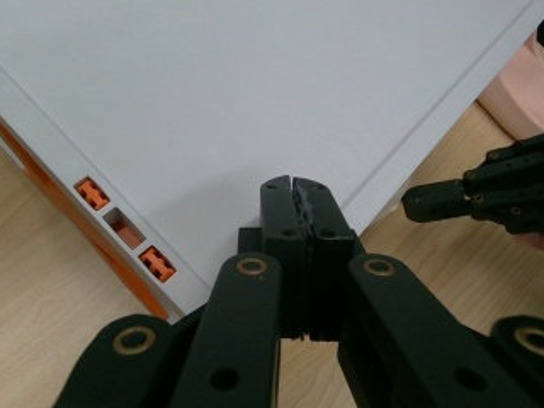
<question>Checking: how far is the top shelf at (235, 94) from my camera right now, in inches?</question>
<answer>4.9</answer>
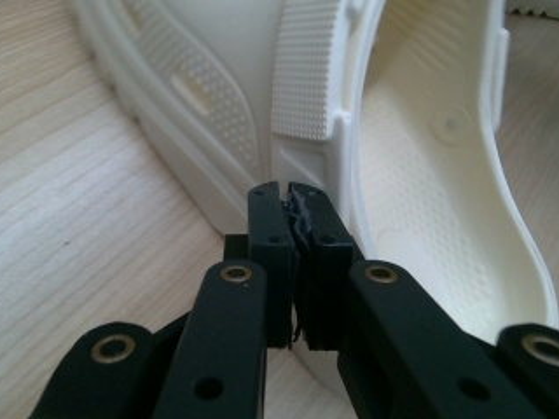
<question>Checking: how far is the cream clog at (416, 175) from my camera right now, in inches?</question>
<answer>6.9</answer>
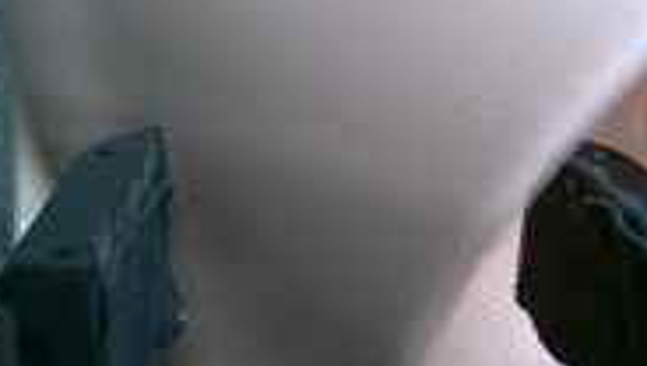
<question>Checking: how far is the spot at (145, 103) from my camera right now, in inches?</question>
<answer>4.0</answer>
